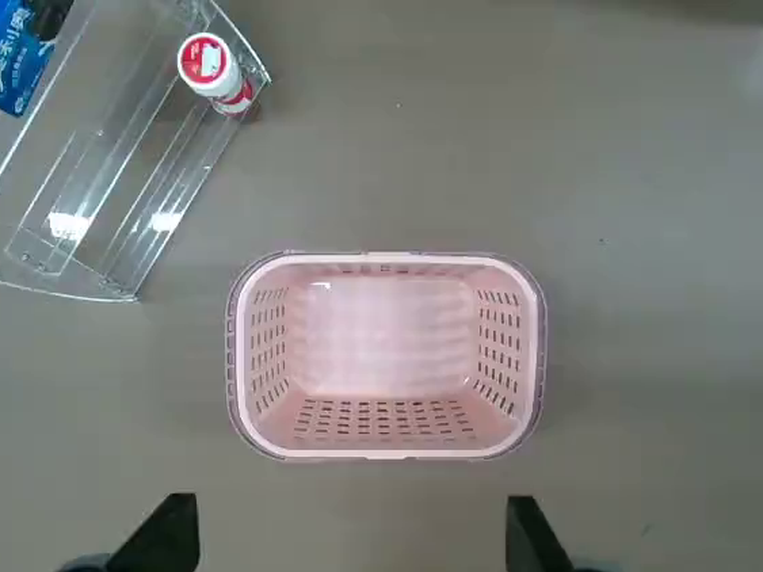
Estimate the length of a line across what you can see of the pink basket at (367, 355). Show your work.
True span ≈ 29.8 cm
Edge pixels: (227, 356), (544, 356)
Apparent span = 544 - 227 = 317 px
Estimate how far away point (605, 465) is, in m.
0.699
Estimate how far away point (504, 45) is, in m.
0.631
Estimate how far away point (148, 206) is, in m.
0.635
